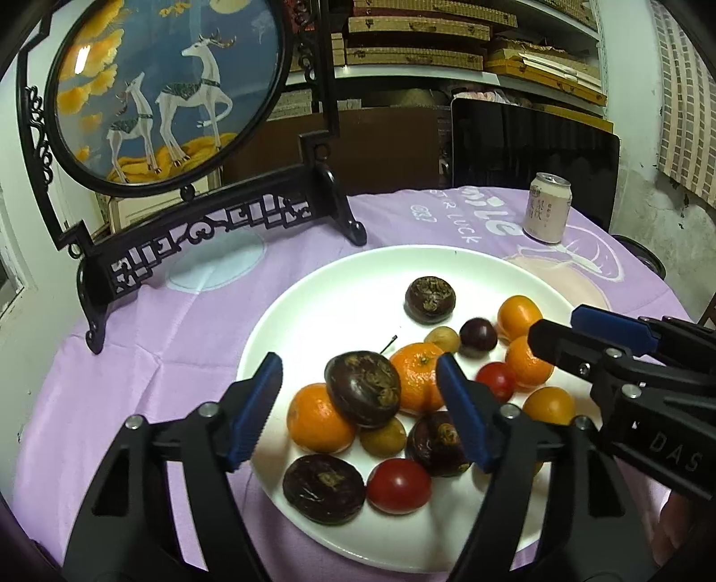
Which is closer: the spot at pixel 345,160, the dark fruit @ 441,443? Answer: the dark fruit @ 441,443
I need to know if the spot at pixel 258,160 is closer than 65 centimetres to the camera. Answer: no
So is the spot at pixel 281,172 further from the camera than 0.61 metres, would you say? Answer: no
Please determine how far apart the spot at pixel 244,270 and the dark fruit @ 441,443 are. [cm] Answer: roughly 28.8 centimetres
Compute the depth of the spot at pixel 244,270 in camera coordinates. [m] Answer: roughly 0.319 metres
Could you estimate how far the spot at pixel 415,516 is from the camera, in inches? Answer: roughly 4.1 inches
